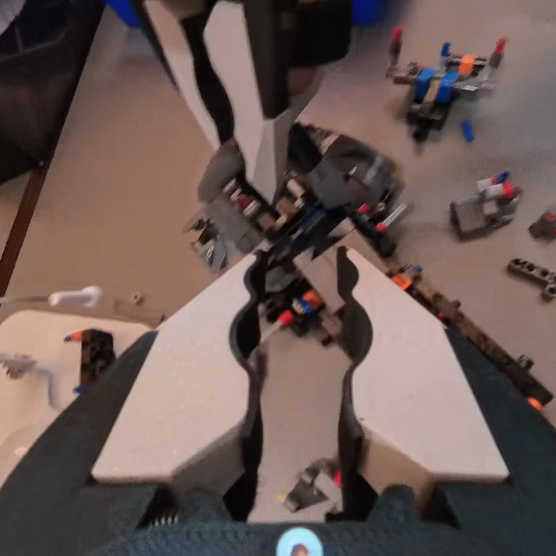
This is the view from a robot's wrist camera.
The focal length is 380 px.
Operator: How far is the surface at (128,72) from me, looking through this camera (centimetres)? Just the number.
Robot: 39.8
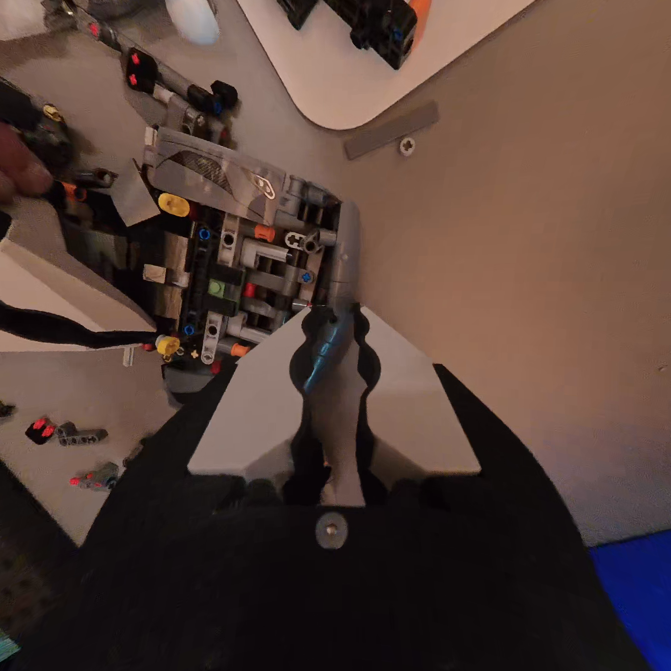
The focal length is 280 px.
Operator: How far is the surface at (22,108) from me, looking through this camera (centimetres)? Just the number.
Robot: 15.1
